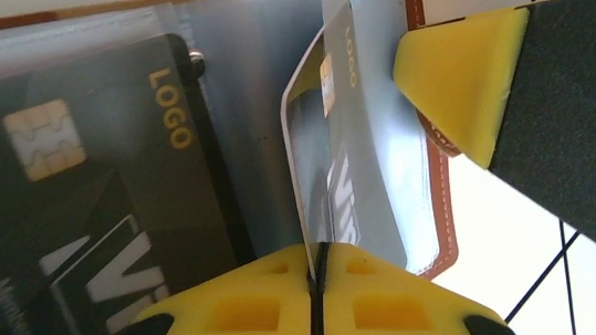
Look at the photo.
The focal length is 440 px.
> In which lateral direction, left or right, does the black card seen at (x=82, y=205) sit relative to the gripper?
left
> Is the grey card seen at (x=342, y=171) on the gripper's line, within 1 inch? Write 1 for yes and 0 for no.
1
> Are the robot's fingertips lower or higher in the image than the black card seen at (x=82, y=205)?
lower
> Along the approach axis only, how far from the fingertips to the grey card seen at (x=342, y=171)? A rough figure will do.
2 centimeters
